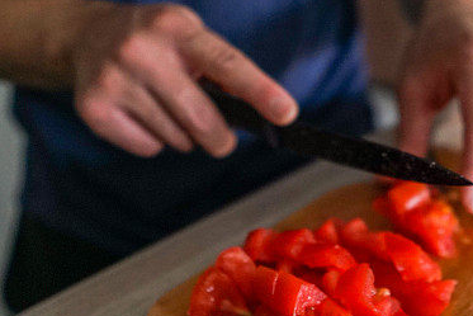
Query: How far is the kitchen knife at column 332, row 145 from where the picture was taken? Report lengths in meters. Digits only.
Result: 0.516
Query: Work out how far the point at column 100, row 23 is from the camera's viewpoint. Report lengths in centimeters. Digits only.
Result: 51.1
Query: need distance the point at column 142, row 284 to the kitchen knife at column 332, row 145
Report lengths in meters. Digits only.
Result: 0.129
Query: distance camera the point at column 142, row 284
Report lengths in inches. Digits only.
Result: 20.3
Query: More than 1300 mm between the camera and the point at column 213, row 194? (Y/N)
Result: N
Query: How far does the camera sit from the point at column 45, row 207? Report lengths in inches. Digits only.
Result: 25.7
